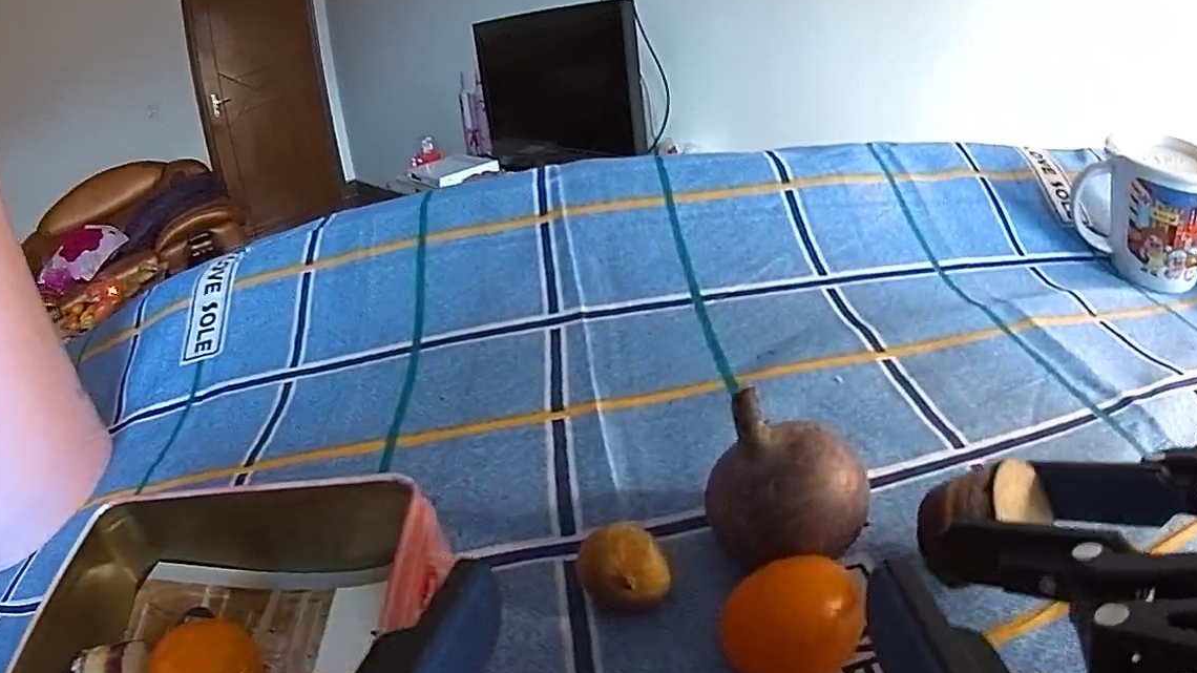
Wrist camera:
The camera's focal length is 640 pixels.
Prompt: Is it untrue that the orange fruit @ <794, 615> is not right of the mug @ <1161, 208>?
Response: No

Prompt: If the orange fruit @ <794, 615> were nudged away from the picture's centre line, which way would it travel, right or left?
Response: Right

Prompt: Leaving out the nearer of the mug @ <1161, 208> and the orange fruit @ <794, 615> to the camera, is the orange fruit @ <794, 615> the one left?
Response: No

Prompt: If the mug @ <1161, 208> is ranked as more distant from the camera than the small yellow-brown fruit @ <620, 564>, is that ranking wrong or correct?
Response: Correct

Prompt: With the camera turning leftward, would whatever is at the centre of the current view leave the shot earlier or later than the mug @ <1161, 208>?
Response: Later

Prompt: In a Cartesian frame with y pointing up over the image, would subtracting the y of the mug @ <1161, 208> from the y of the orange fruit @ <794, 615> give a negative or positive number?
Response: Negative

